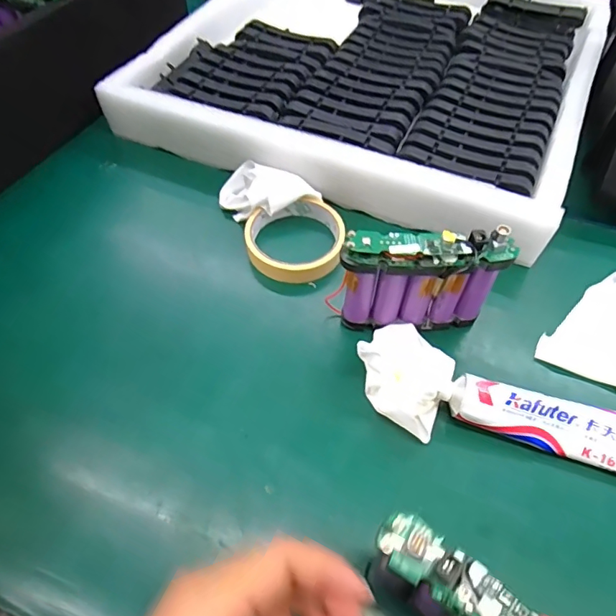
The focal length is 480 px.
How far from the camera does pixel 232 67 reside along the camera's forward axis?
1.738 feet

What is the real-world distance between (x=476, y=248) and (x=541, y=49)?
0.373 m

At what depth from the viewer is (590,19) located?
575 millimetres

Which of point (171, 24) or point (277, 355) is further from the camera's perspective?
point (171, 24)

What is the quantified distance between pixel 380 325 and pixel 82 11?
42.5cm

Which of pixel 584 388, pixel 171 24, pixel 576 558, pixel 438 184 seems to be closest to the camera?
pixel 576 558

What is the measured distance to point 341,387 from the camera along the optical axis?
0.362 m

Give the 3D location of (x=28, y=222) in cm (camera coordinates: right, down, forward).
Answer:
(-27.1, -8.2, 46.6)

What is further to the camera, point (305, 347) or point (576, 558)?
point (305, 347)

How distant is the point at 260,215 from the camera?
17.33 inches

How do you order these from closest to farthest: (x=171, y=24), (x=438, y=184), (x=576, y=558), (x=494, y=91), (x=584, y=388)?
(x=576, y=558)
(x=584, y=388)
(x=438, y=184)
(x=494, y=91)
(x=171, y=24)

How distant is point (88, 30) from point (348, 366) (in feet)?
1.408

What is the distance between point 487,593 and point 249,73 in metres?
0.512

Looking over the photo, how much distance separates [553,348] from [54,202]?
0.475 m

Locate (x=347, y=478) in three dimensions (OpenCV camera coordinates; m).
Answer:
(0.027, 0.114, 0.321)

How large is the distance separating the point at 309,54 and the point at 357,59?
0.055m

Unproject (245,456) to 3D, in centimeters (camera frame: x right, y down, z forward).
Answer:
(-4.3, 10.3, 33.3)

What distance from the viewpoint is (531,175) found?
42.7cm

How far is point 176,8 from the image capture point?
0.570 meters

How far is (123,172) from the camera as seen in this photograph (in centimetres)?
50.5

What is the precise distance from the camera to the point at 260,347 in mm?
389

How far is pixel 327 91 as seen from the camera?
0.502 meters
